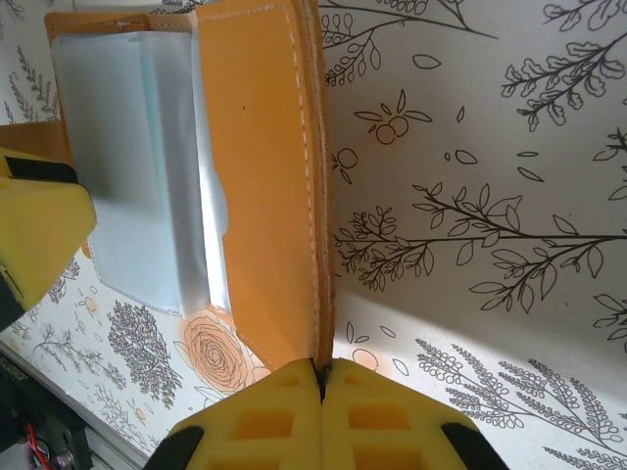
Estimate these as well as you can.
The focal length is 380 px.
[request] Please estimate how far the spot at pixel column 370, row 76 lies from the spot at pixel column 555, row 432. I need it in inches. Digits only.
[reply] 4.0
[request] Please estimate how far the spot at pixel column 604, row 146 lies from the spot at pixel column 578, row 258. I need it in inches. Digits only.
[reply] 1.0
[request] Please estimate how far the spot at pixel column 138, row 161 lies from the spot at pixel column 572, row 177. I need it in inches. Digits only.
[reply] 4.6
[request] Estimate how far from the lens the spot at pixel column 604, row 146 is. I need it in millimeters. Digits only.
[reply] 74
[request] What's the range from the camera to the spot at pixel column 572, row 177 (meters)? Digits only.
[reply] 0.079
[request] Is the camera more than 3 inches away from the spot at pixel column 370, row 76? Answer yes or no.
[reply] Yes.
